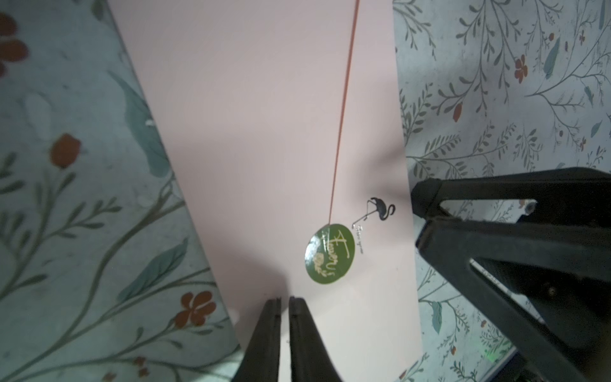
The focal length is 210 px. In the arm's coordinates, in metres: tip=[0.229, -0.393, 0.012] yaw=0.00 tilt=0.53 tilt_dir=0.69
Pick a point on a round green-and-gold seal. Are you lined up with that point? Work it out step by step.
Round green-and-gold seal: pixel (331, 253)
Spot straight below the gripper: (289, 307)
Error right in the image ≈ 0.019 m
Error up in the image ≈ 0.022 m
Image right, in the arm's axes = (cos(yaw), sin(yaw)) = (cos(0.00), sin(0.00)) = (1.000, 0.000)
Image up, in the arm's axes = (-sin(yaw), cos(yaw)) = (0.000, 1.000)
Move = error right × image right + error up × image up = 0.019 × (1.000, 0.000) + 0.022 × (0.000, 1.000) = (0.019, 0.022) m
Target = tip + move = (0.229, -0.393) + (0.019, 0.022) = (0.248, -0.371) m
Length of the move = √(0.019² + 0.022²) = 0.029 m
Lined up (within 0.02 m)? 0.029 ≥ 0.02, so no
